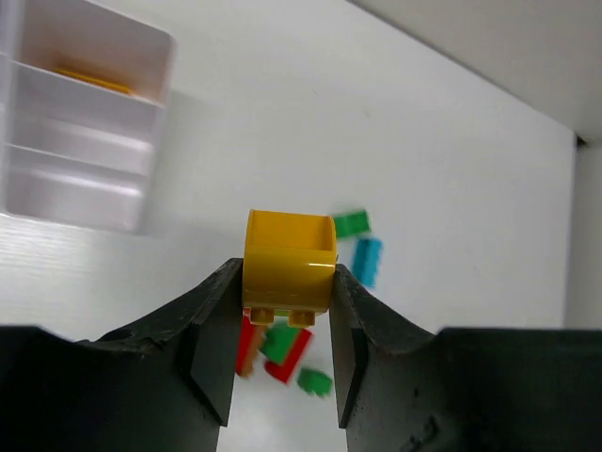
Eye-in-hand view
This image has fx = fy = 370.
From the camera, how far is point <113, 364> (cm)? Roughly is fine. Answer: 5 cm
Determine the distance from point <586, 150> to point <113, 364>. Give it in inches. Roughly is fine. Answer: 39 in
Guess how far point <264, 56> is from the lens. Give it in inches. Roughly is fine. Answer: 18 in
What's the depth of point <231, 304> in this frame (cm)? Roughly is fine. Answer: 12 cm
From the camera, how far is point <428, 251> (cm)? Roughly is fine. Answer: 56 cm
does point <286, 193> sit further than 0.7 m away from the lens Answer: No
